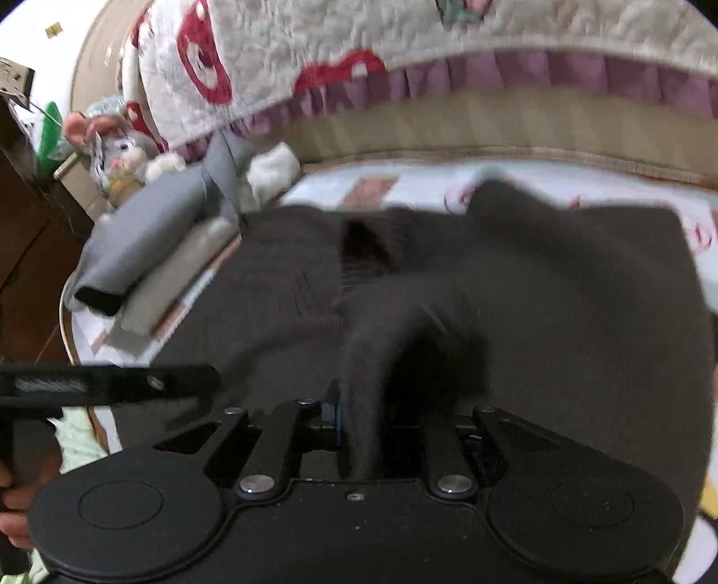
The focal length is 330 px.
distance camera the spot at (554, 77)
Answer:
About 23.0 cm
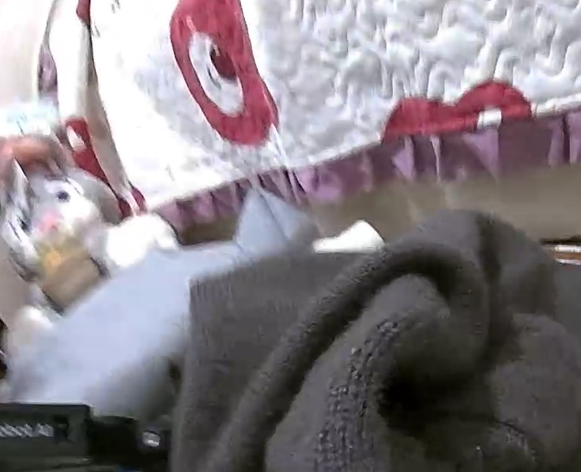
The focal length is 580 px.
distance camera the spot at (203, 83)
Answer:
About 76.7 cm
